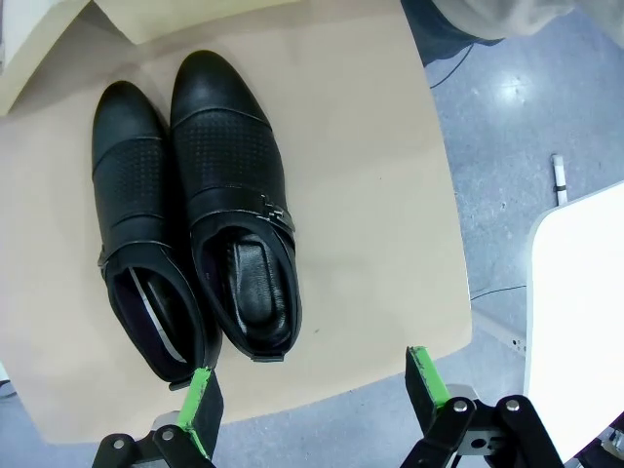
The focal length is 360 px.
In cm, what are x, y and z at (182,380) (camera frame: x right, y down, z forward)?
(-10.5, 11.7, 28.1)

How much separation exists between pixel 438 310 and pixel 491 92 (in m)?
1.124

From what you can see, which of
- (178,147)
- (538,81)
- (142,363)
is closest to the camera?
(178,147)

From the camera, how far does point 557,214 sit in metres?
0.323

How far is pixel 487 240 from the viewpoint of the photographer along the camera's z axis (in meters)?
1.224

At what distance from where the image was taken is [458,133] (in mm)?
1142

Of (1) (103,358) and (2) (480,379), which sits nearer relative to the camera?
(1) (103,358)

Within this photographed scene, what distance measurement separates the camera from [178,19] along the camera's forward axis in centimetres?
27.1

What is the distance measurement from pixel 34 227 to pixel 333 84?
373 mm

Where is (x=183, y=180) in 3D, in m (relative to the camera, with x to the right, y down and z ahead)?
(-0.096, -0.051, 0.269)

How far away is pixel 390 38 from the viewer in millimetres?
289

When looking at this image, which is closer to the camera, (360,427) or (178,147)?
(178,147)

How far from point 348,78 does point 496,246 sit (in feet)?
3.832

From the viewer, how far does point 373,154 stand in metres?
0.314

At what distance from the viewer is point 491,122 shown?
3.694 ft

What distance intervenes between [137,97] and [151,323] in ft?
0.671

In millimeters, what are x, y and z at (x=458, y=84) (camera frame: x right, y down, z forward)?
(550, -574, 1100)

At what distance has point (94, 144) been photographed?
28.3cm

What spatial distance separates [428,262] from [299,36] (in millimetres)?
249

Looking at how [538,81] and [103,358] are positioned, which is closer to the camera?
[103,358]

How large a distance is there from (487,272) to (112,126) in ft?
4.363

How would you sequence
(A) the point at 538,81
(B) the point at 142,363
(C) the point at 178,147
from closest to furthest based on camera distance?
(C) the point at 178,147 → (B) the point at 142,363 → (A) the point at 538,81

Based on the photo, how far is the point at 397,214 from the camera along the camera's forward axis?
12.82 inches
